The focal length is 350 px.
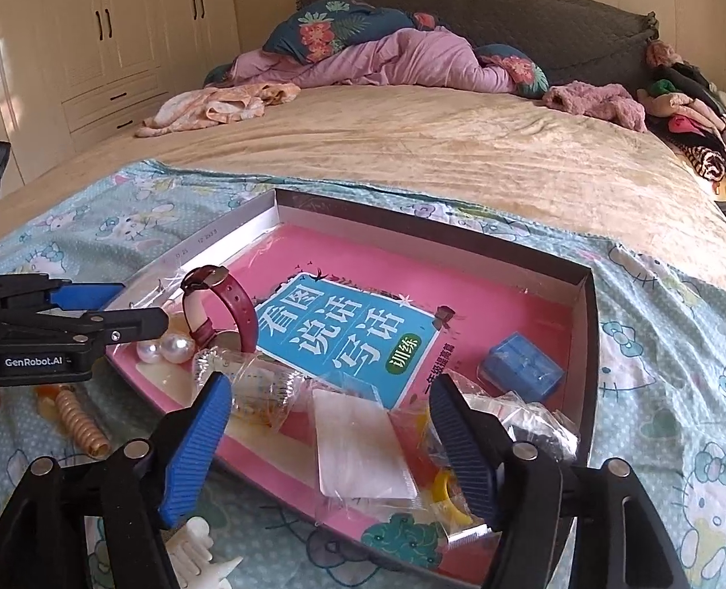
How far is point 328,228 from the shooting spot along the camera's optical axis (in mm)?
328

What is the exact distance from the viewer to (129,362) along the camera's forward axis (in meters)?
0.202

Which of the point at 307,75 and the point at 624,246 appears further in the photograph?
the point at 307,75

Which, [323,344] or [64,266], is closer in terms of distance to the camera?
[323,344]

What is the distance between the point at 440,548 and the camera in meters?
0.126

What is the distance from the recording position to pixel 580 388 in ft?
0.549

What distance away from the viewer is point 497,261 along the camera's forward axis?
0.264 meters

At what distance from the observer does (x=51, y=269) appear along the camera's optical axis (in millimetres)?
313

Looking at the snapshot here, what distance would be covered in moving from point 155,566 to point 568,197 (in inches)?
21.01

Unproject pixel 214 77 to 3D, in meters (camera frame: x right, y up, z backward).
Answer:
(-0.607, 0.924, -1.182)

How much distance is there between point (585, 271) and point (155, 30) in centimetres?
269.6

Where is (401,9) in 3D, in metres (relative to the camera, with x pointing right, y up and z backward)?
(0.262, 1.592, -1.489)

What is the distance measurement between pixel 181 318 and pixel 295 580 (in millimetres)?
174

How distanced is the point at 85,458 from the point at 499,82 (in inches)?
59.71

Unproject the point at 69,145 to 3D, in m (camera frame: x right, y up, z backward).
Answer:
(-1.726, 0.898, -1.405)

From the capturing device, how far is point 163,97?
1889 millimetres

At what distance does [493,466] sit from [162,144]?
95.3 centimetres

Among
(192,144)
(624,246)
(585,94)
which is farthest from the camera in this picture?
(585,94)

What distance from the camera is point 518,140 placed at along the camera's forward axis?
0.610m

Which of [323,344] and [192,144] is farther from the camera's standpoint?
[192,144]

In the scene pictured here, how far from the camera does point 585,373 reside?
0.170m

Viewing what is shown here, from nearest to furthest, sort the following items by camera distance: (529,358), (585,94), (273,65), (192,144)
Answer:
1. (529,358)
2. (192,144)
3. (585,94)
4. (273,65)

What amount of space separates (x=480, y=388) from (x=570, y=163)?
1.796ft
